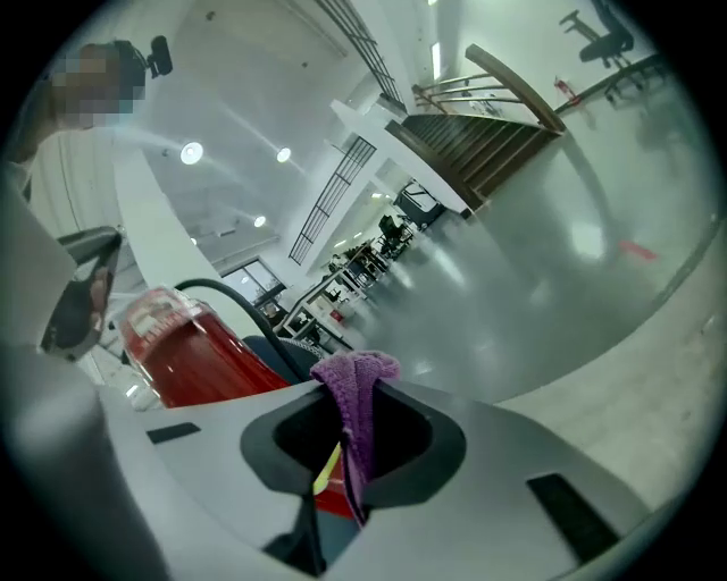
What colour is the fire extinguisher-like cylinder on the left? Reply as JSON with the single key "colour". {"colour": "red"}
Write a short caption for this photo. Gripper holding a cloth in an open office
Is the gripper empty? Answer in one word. No
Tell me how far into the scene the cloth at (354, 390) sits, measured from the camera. 9 cm
